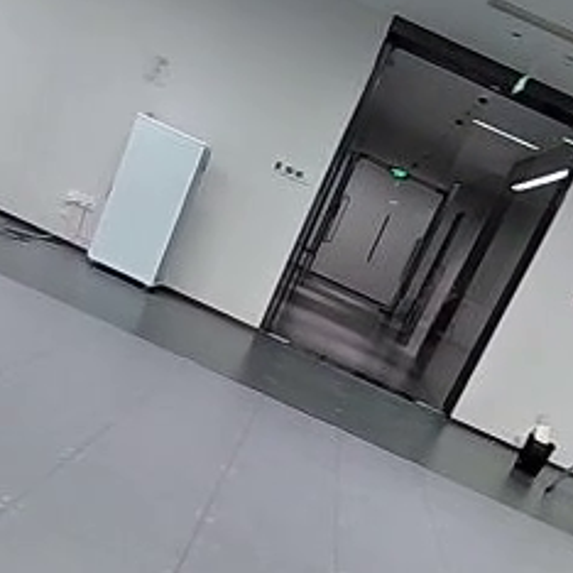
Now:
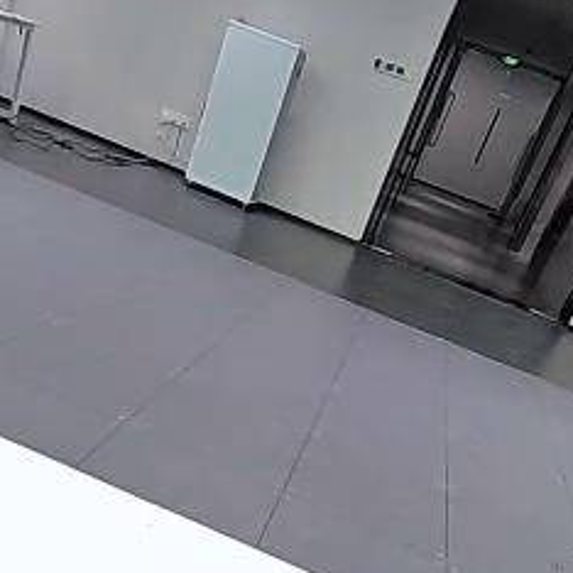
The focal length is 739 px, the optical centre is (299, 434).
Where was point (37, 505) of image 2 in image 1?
out of view
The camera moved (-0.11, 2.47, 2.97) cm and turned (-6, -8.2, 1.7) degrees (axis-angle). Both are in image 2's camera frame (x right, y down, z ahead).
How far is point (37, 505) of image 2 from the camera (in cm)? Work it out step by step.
In image 1: out of view, so can't triangulate
Estimated depth ≈ 45.9 cm
